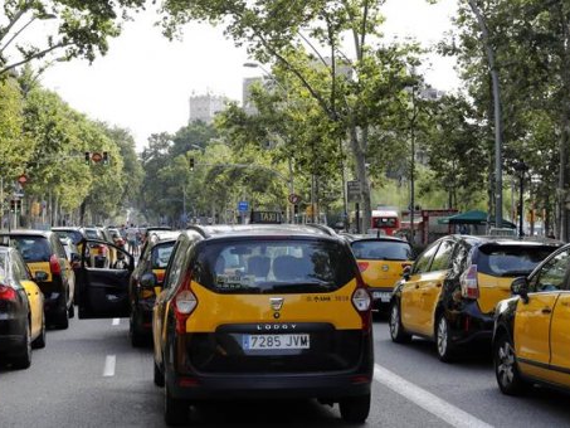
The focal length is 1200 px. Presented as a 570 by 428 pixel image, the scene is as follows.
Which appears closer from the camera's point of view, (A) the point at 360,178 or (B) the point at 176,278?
(B) the point at 176,278

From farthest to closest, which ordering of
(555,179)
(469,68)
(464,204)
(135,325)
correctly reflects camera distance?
(464,204), (555,179), (469,68), (135,325)

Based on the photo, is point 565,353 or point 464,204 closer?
point 565,353

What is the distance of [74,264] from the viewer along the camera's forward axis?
26213 mm

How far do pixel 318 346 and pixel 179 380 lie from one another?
110 centimetres

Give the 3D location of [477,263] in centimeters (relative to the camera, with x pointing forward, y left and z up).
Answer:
(1412, -227, -59)

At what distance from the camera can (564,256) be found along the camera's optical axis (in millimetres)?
10884

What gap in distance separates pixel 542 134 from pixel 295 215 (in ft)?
79.6

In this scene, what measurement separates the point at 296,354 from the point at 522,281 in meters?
2.88

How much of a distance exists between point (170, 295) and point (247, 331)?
0.95 metres

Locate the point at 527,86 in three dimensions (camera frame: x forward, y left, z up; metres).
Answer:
(29.60, -6.00, 3.15)

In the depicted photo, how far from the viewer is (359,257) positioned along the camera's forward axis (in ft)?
72.4

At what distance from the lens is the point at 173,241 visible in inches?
659

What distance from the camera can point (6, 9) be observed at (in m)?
35.0

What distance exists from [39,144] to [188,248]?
175ft

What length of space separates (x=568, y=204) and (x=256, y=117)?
54.0 feet

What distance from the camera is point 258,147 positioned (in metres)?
60.0

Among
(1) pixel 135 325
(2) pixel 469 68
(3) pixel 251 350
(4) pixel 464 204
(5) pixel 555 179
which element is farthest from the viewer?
(4) pixel 464 204

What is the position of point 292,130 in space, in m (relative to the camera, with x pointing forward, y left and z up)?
(61.72, -0.39, 4.30)

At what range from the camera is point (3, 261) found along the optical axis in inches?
579

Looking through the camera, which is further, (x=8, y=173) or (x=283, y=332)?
(x=8, y=173)

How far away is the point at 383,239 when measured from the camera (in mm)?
22589

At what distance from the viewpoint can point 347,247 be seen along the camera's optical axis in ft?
31.6
